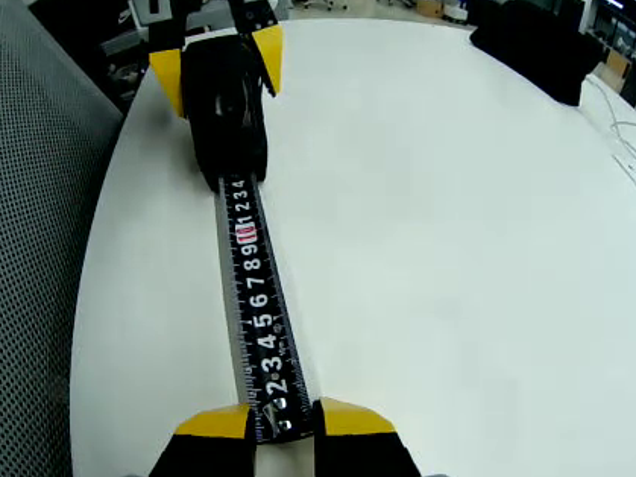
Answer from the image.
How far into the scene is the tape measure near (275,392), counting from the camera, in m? 0.120
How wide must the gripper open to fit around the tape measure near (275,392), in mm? 23
